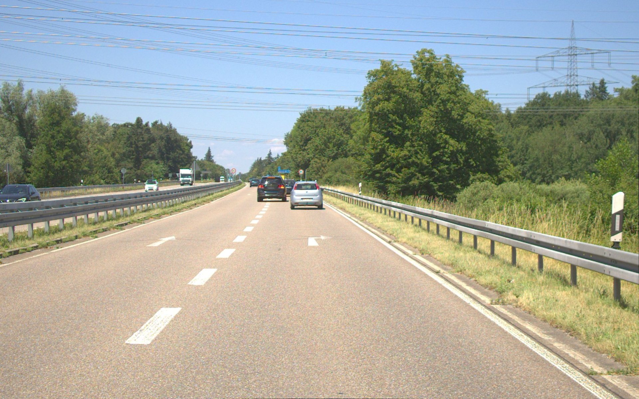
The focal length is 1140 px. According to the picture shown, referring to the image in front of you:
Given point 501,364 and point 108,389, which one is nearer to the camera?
point 108,389

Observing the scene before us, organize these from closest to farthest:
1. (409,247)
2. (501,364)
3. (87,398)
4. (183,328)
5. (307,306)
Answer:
1. (87,398)
2. (501,364)
3. (183,328)
4. (307,306)
5. (409,247)

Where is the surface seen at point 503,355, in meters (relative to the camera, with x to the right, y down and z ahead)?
(1.62, 1.39, 9.96)

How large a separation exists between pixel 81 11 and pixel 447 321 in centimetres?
4257

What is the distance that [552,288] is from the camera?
48.8ft

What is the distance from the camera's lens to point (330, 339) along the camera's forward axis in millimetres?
10865

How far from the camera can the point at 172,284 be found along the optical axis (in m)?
16.7

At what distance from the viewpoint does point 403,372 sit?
910cm

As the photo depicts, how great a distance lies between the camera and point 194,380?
343 inches

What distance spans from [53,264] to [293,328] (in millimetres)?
9758

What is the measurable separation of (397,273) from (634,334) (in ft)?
27.0

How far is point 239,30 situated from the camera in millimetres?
56848

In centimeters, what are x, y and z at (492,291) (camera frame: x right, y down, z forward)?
(241, 132, 1574)

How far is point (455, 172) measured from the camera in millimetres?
77176

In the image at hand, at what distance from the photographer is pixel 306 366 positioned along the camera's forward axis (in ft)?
30.7

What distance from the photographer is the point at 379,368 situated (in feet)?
30.3

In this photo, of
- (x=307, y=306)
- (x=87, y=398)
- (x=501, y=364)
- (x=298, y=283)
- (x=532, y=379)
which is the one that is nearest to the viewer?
(x=87, y=398)

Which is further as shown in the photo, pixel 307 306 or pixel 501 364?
pixel 307 306

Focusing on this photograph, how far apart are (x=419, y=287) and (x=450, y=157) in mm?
61865

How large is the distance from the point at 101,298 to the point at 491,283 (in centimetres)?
559

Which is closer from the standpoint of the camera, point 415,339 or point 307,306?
point 415,339

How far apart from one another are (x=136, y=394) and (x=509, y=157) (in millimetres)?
73457

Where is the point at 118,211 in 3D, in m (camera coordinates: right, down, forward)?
(-7.21, 0.59, 41.45)
